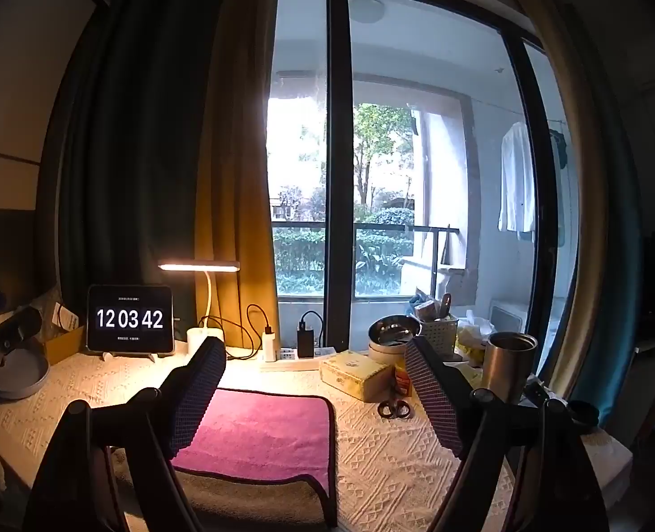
distance camera the surface at column 190, row 305
=> 674mm
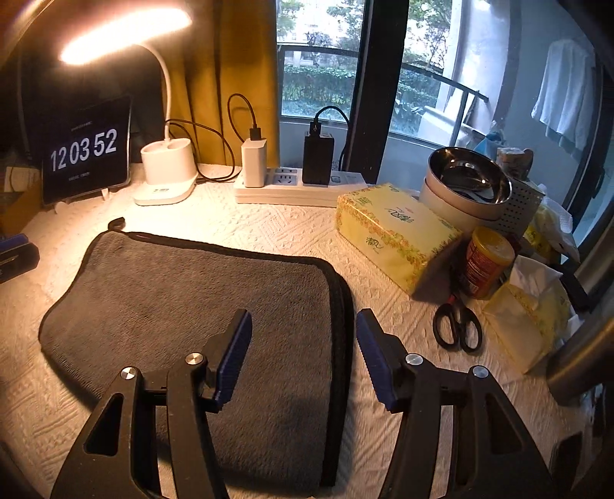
distance camera the surface at column 249, row 416
=> 117mm
